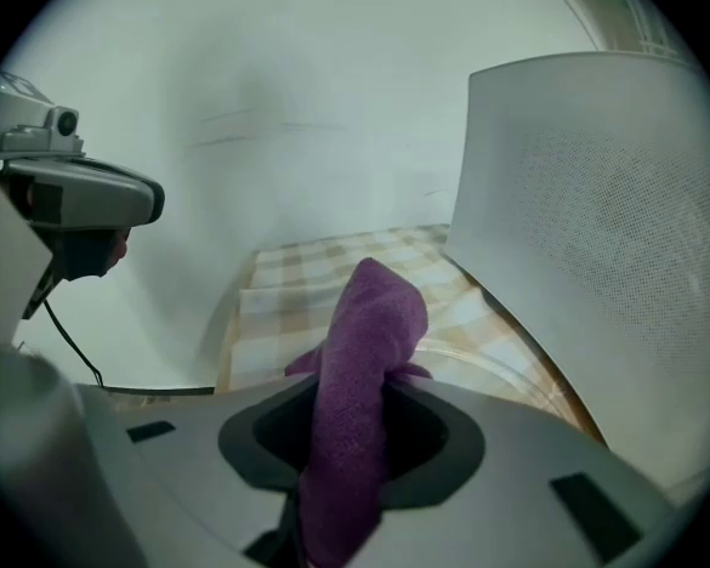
whether pixel (215, 403) is farther from the viewer than pixel (222, 259)
Format: JSON -> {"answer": false}
How far does the camera sit from pixel (376, 287)? [inches] Format: JSON -> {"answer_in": 4.5}
Estimate how far from the lens pixel (459, 259) is. [inches] Format: JSON -> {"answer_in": 9.1}
From where this photo was taken, how far away is pixel (459, 209)? [inches] Format: JSON -> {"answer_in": 8.4}
Distance between pixel (237, 357) and pixel (215, 403) please
[inches] Format: JSON -> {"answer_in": 4.2}
